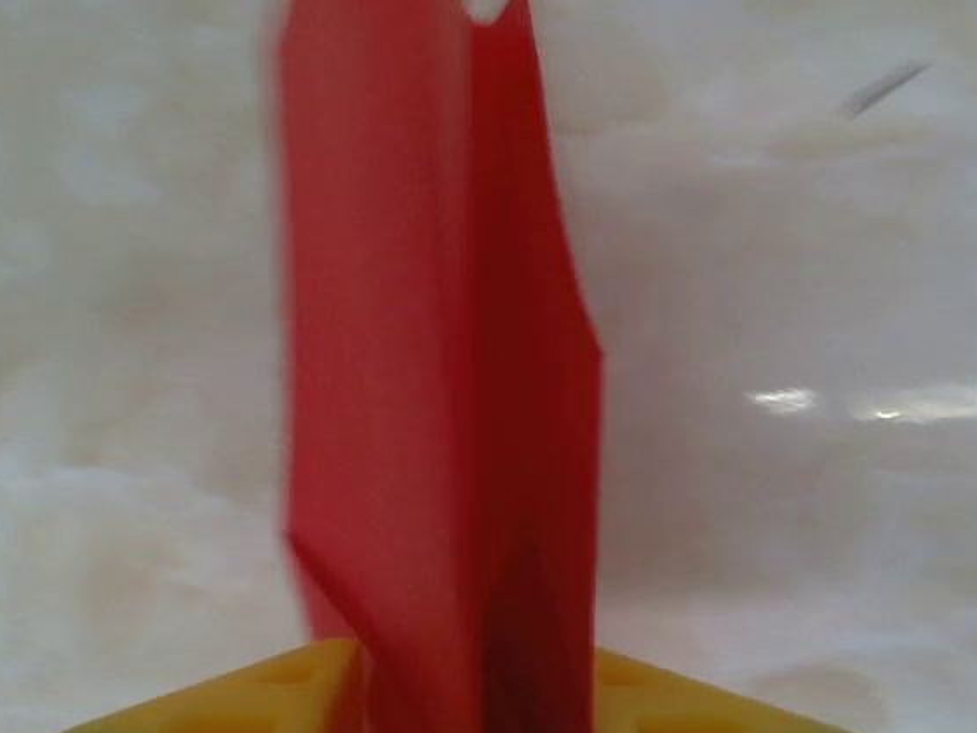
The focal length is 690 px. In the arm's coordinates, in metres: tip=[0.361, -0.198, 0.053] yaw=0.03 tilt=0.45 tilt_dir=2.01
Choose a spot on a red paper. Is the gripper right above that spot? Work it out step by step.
Red paper: at (446, 356)
Going straight down, the gripper lands at: (497, 590)
Gap right in the image ~ -0.008 m
Gap up in the image ~ 0.045 m
Image right, in the arm's axes = (cos(yaw), sin(yaw)) = (cos(0.03), sin(0.03)) = (1.000, 0.030)
Image up, in the arm's axes = (-sin(yaw), cos(yaw)) = (-0.030, 1.000)
Move = gap right * image right + gap up * image up = -0.008 * (1.000, 0.030) + 0.045 * (-0.030, 1.000) = (-0.009, 0.045) m
New position = tip + move = (0.361, -0.198) + (-0.009, 0.045) = (0.352, -0.153) m
Distance to move = sqrt((-0.009)**2 + 0.045**2) = 0.046 m
Lined up (within 0.02 m)? 0.046 >= 0.02, so no
